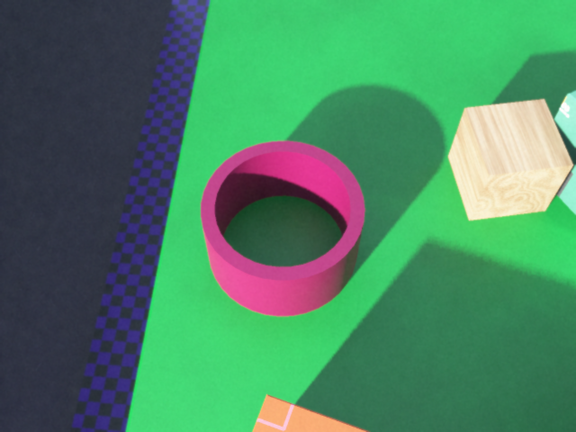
- Between pixel column 259, row 419 and pixel column 477, row 148, which is at greater depth? Reply in plain English.
- Pixel column 477, row 148 is further away.
- How much distance lies between the cube seen at column 508, row 159 and pixel column 493, row 133, point to point (mm)? Reply in plain English.
- Close to 20 mm.
- Give the depth of the cube seen at column 508, row 159 relative to the camera. (in mm) Reply in plain English.
- The cube seen at column 508, row 159 sits about 399 mm away.
- In terms of distance from the camera, by what margin does pixel column 135, row 326 exceed pixel column 512, row 202 (mm)? Reply in plain English.
- Pixel column 135, row 326 is farther by 942 mm.
- Let me know the depth of pixel column 334, row 394. (in mm) Reply in plain English.
- Its depth is about 378 mm.
- Pixel column 135, row 326 from pixel column 334, row 394, distance (mm)? Reply in plain English.
- roughly 1049 mm
